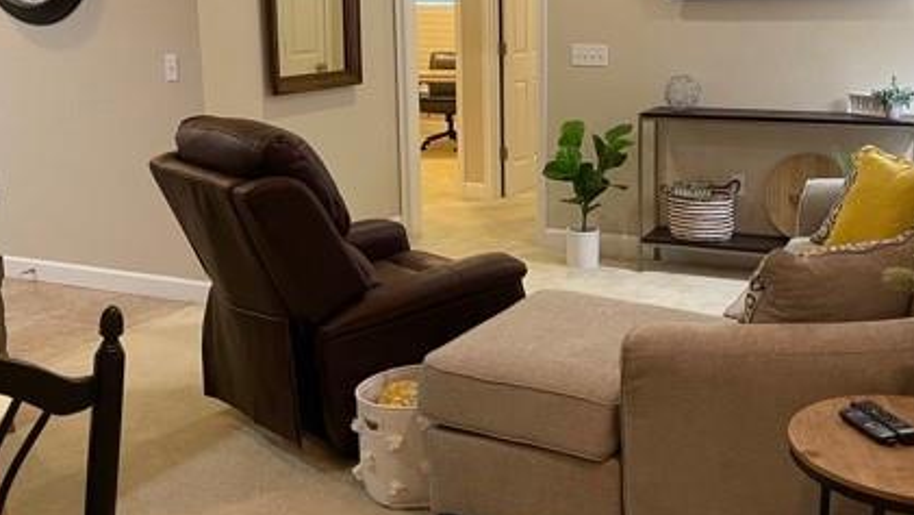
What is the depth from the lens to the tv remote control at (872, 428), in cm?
194.2
